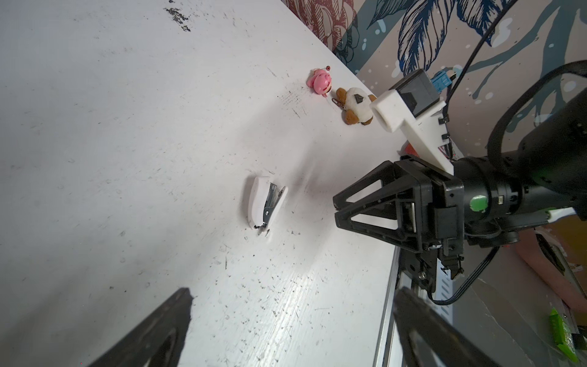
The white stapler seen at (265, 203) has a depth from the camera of 251mm.
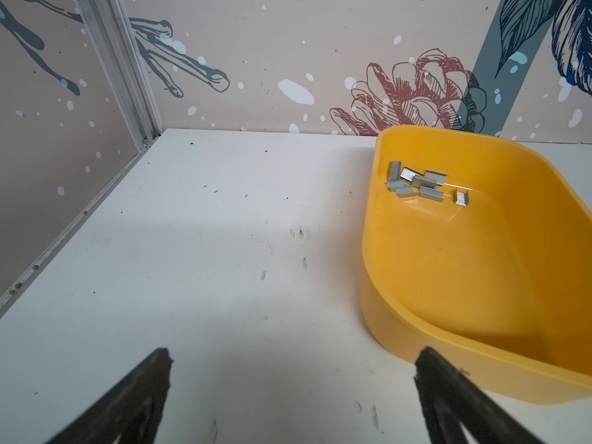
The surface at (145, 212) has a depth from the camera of 281mm.
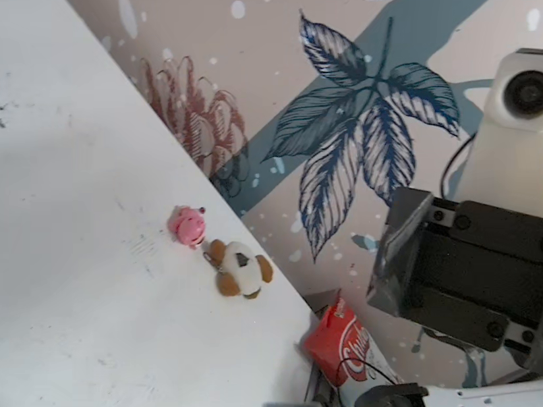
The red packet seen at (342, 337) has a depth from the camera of 678mm.
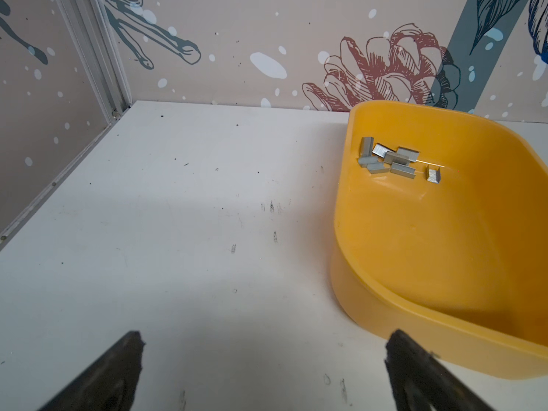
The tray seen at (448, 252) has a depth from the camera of 236mm.
